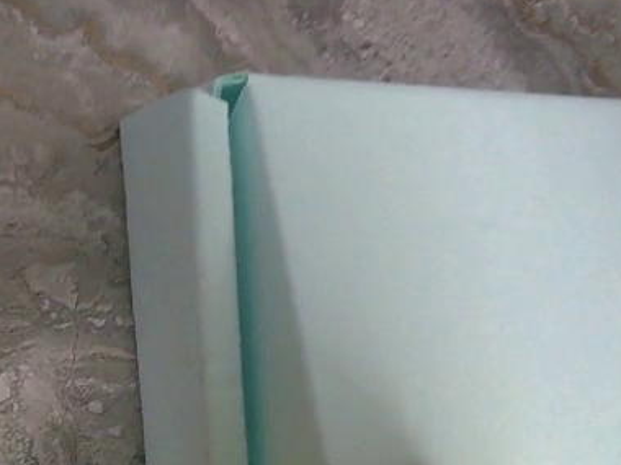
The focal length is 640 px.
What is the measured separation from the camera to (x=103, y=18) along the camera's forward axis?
0.122 meters

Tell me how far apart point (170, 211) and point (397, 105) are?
0.042 meters

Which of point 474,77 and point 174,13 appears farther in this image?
point 474,77

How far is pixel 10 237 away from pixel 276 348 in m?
0.056

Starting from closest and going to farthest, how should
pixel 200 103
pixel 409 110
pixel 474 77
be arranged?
1. pixel 200 103
2. pixel 409 110
3. pixel 474 77

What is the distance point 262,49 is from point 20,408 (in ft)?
0.292

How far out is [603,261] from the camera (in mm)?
133

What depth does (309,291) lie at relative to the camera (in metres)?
0.092

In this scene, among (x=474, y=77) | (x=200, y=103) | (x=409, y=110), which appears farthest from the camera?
(x=474, y=77)

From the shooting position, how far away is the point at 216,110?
3.60 inches

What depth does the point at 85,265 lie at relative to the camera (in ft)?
0.400

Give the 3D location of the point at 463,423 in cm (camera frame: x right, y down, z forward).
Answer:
(2.5, 3.1, 10.2)

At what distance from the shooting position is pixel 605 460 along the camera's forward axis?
0.120m

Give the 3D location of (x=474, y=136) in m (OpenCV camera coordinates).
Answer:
(0.030, -0.017, 0.119)

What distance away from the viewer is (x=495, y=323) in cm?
11.2

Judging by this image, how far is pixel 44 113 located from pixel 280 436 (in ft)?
0.237

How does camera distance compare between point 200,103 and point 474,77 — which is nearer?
point 200,103

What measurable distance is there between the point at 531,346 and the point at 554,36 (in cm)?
12.2

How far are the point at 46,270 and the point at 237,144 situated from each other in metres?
0.049

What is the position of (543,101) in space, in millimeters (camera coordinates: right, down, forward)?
(47, -26, 133)

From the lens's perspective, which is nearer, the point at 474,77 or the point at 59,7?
the point at 59,7

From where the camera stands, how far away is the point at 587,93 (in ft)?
0.695

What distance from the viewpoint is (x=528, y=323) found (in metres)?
0.116
